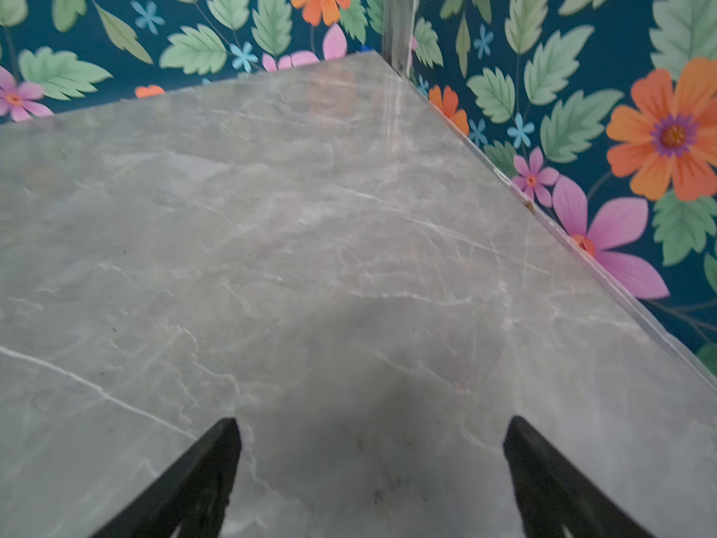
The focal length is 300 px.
Q1. Less than 4 in between the lens and the spot at [47, 286]?
A1. No

Q2. Please tell me the depth of the spot at [75, 393] as seen from the camera. Reply in plain English.
A2. Approximately 6.8 in.

Q3. Of the spot at [151, 498] and the spot at [349, 490], which one is farther from the camera? Reply in plain English.
A3. The spot at [349, 490] is farther.

Q4. How far is the spot at [167, 301] from me, looking through this camera? Reply in plain English.
A4. Looks like 8.0 in.

Q5. Depth reading at the spot at [631, 343]? Reply in plain English.
A5. 7.4 in, roughly.

